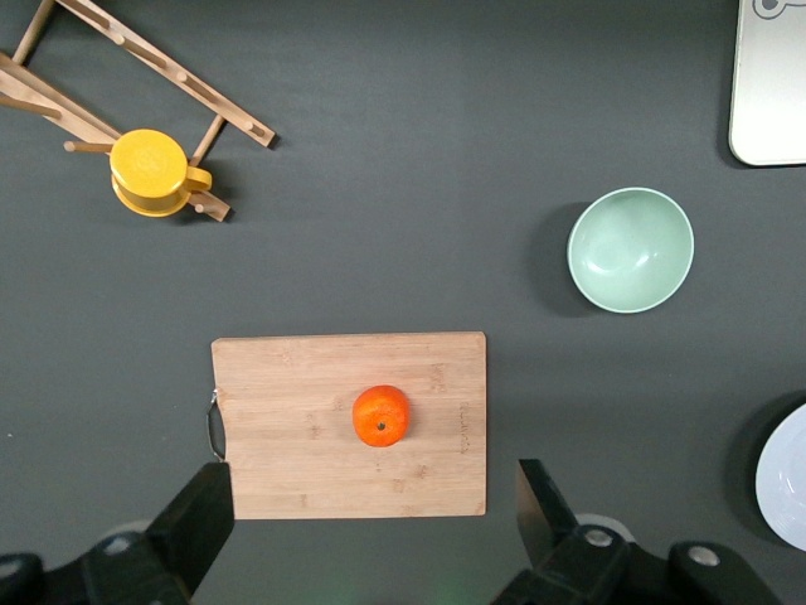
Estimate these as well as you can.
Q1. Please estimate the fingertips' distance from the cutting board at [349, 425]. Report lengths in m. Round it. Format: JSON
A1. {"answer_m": 0.45}

